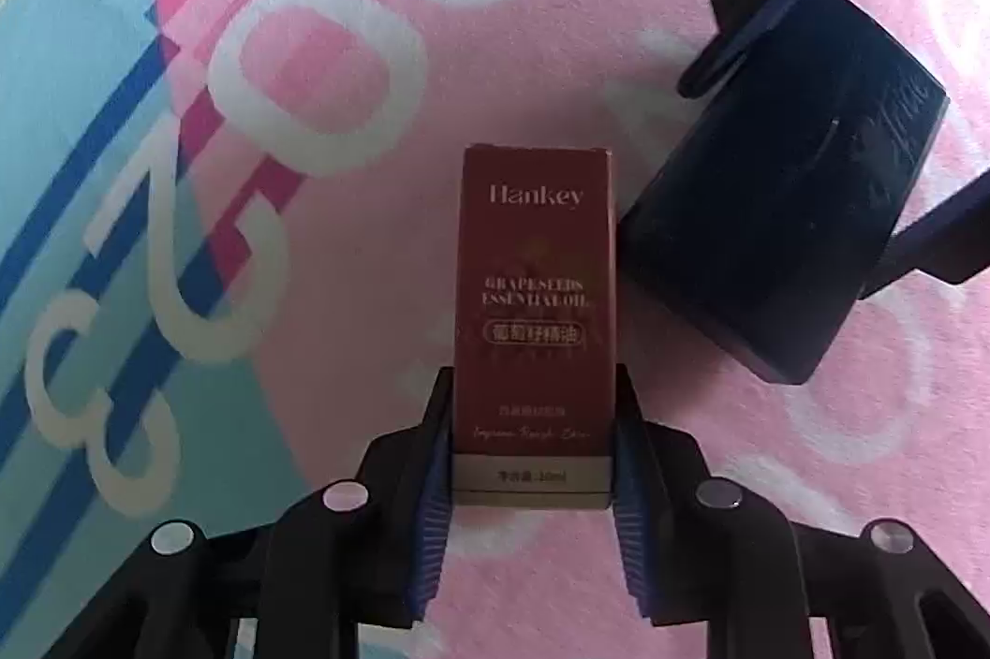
Should the small dark red carton @ (532,394) go down or up in the frame in order to reach the patterned cover @ (157,280)?
Answer:
up
Horizontal position check: is the patterned cover @ (157,280) right or left of the small dark red carton @ (532,394) in the image?
Answer:
left
Is the small dark red carton @ (532,394) narrower than a width of 5 cm?
Answer:
Yes
